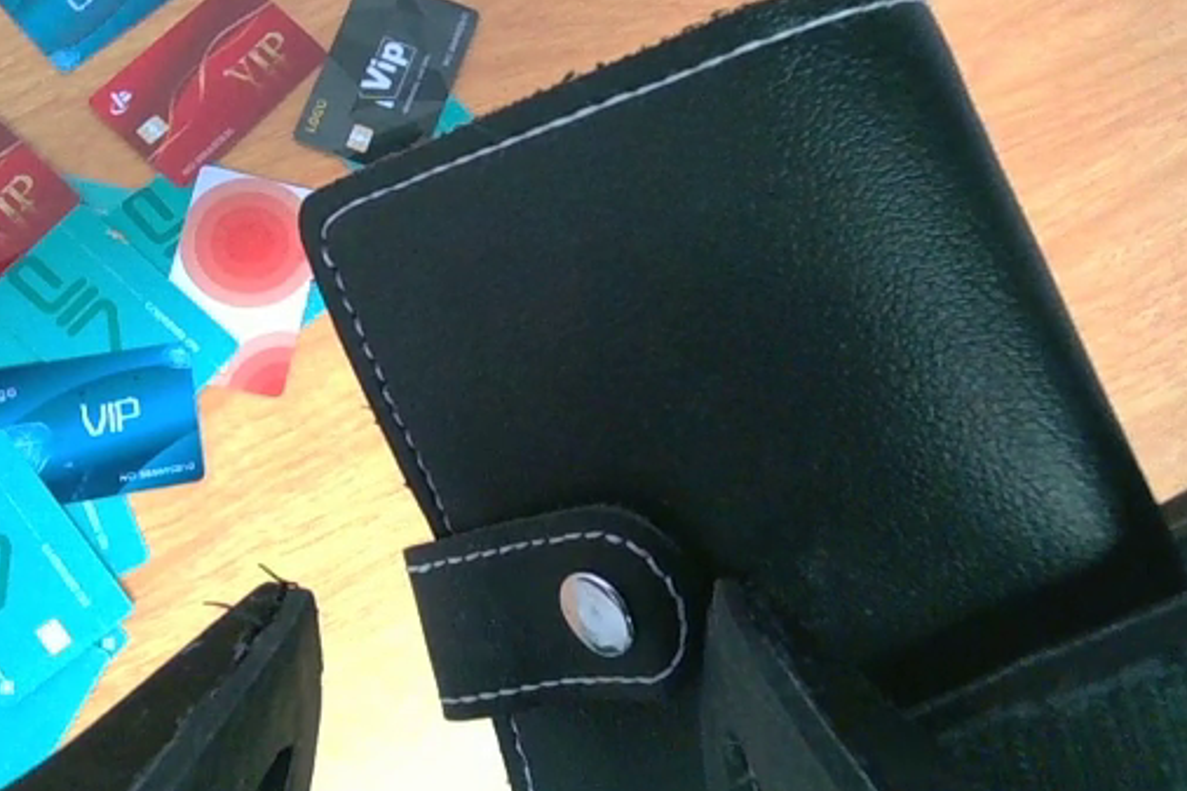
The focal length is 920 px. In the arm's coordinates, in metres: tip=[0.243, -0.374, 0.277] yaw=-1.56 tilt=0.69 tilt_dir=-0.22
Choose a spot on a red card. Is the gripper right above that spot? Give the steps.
Red card: pixel (207, 83)
Where the gripper would land: (503, 632)
Gap right in the image ≈ -0.080 m
Gap up in the image ≈ 0.184 m
Image right, in the arm's axes = (cos(yaw), sin(yaw)) = (cos(-1.56), sin(-1.56)) = (0.011, -1.000)
Image up, in the arm's axes = (-sin(yaw), cos(yaw)) = (1.000, 0.011)
Move = gap right * image right + gap up * image up = -0.080 * (0.011, -1.000) + 0.184 * (1.000, 0.011) = (0.183, 0.082) m
Target = tip + move = (0.243, -0.374) + (0.183, 0.082) = (0.426, -0.292) m
Length of the move = sqrt(0.183^2 + 0.082^2) = 0.201 m
Lined up (within 0.02 m)? 0.201 >= 0.02, so no
